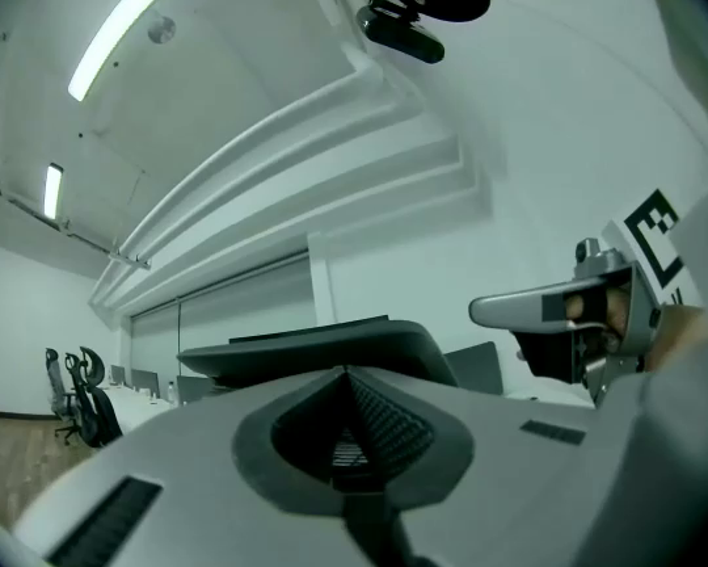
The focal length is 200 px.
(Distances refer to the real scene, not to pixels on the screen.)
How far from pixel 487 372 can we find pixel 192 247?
6.548ft

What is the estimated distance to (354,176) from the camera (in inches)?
38.70

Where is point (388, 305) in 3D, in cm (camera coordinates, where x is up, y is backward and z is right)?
(-10.0, -90.4, 15.9)

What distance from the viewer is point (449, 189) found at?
916 mm

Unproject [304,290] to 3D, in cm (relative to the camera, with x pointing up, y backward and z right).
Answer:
(-4.9, -125.5, -31.7)

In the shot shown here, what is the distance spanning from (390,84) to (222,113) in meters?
1.627

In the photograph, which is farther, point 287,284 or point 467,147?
point 287,284

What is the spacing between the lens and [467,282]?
0.824 metres

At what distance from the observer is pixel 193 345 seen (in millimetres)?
1506

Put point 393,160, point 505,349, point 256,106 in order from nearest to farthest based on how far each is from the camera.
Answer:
point 505,349 < point 393,160 < point 256,106

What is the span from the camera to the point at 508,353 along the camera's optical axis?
704 mm

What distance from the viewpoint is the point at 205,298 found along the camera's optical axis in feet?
5.125

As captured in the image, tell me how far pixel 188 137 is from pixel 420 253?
235.4 cm

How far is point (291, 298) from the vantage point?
127.5 centimetres

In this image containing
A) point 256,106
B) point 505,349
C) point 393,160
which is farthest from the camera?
point 256,106

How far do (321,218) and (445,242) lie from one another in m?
0.678

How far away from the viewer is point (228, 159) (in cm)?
70.4

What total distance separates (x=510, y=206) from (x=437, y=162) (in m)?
0.450

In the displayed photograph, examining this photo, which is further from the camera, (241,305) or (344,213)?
(241,305)

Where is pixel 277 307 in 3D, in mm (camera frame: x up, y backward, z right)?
(-171, -1295, -522)

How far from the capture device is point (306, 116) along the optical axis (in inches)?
24.02

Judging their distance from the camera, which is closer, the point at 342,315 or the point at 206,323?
the point at 342,315

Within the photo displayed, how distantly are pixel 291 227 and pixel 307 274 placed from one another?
32.3 centimetres
